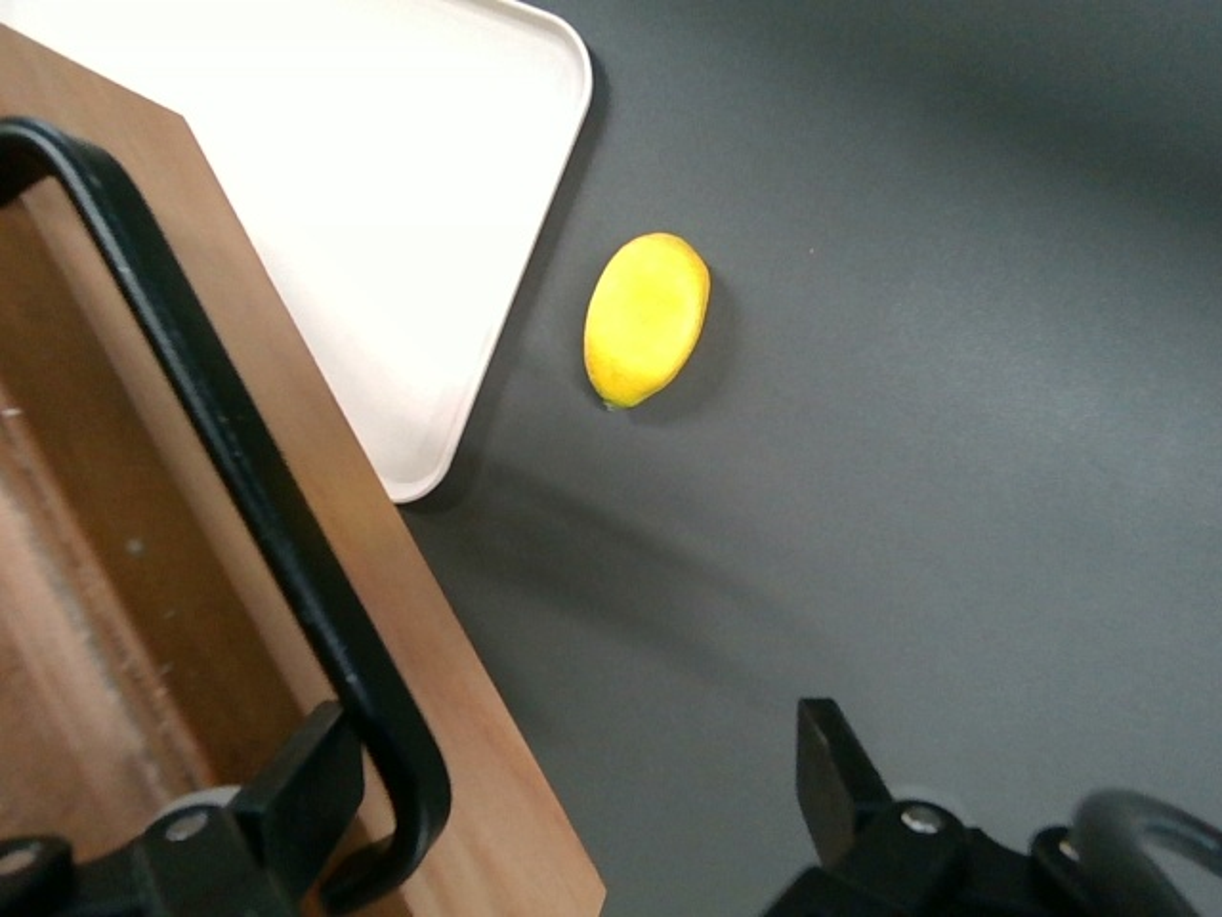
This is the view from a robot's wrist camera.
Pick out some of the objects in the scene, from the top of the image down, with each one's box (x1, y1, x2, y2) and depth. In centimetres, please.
- white tray: [0, 0, 592, 502]; 39.9 cm
- yellow lemon: [584, 233, 710, 409]; 34.5 cm

